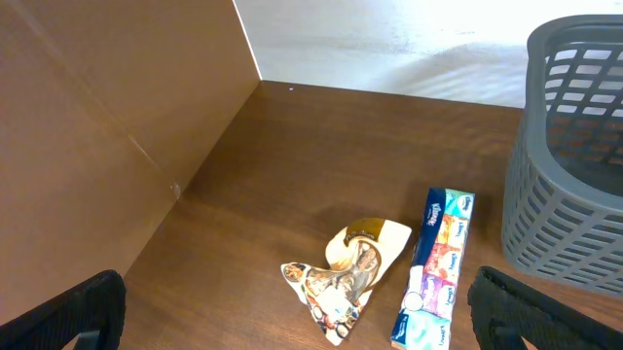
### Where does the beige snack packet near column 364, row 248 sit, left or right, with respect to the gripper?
The beige snack packet? right.

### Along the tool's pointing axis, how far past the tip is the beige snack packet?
Around 34.5 cm forward.

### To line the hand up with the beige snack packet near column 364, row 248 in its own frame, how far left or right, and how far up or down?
It's 8.6 cm right and 26.5 cm down.

